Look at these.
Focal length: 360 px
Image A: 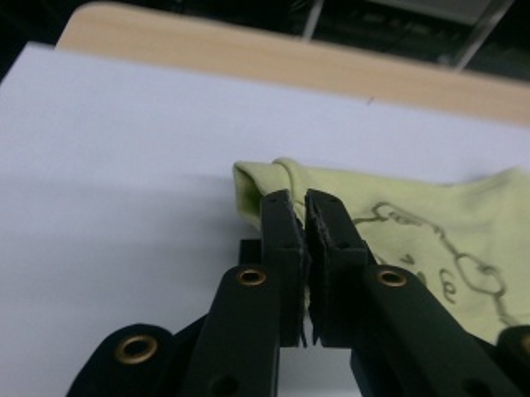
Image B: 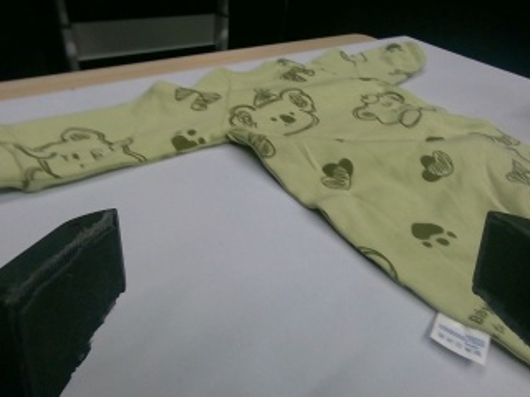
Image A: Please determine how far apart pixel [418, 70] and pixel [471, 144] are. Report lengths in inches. Approximately 4.6in
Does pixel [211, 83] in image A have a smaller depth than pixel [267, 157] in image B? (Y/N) Y
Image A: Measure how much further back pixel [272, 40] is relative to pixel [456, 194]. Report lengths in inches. Approximately 3.9in
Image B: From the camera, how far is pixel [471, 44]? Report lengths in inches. Approximately 27.6in
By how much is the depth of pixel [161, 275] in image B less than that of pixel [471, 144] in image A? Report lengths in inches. 1.6in
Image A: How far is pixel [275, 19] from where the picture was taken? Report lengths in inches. Approximately 53.6in
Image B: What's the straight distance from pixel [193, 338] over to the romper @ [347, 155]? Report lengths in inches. Approximately 7.1in
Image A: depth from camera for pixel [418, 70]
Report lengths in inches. Approximately 12.6in
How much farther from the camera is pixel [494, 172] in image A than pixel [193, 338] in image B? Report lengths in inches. 2.1in
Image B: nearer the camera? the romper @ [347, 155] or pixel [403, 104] The romper @ [347, 155]
